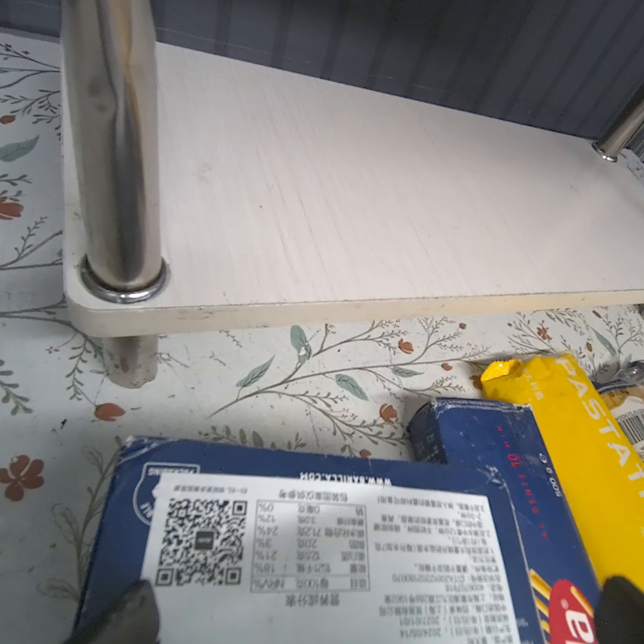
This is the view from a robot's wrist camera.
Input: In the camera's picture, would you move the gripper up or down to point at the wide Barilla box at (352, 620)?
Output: Shift down.
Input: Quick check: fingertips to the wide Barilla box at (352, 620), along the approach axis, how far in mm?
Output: 21 mm along the approach axis.
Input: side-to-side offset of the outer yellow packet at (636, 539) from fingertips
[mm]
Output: 146 mm to the right, more or less.
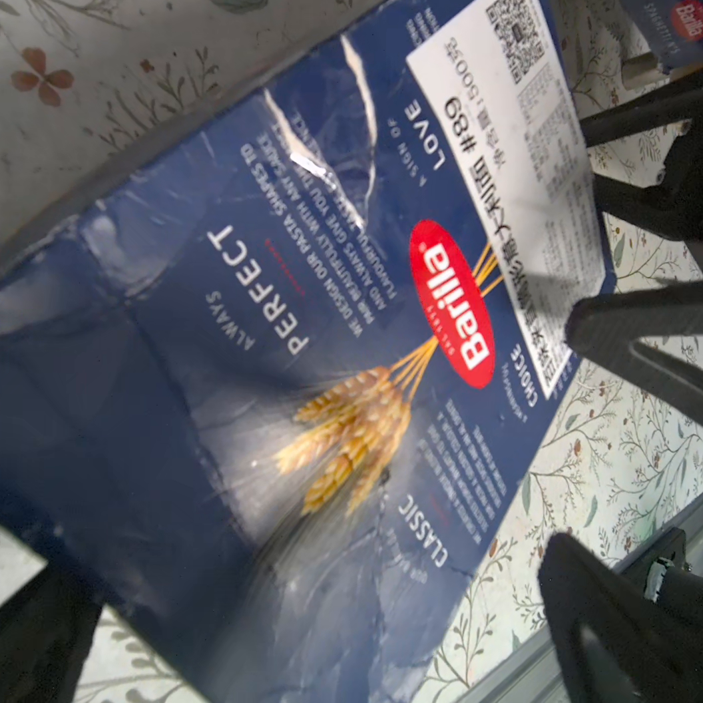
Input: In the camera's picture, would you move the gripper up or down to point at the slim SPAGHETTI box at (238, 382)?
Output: Shift up.
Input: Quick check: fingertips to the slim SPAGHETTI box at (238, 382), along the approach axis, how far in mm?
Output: 9 mm along the approach axis.
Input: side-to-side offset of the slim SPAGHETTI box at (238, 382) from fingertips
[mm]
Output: 15 mm to the left, more or less.
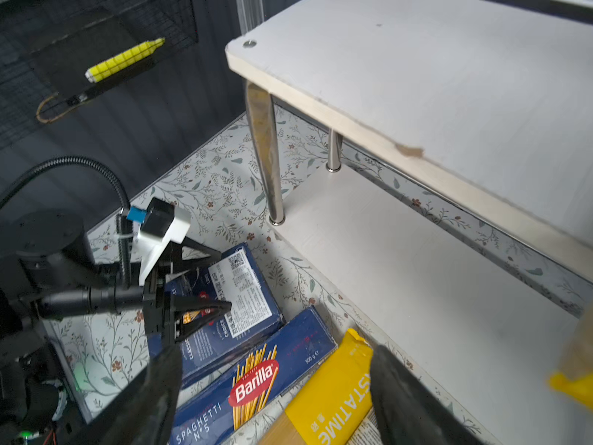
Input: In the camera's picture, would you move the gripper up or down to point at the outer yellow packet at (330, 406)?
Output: Shift down.
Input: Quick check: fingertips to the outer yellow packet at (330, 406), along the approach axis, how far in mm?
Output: 136 mm along the approach axis.
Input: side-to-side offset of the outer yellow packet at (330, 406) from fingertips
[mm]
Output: 78 mm to the right, more or less.
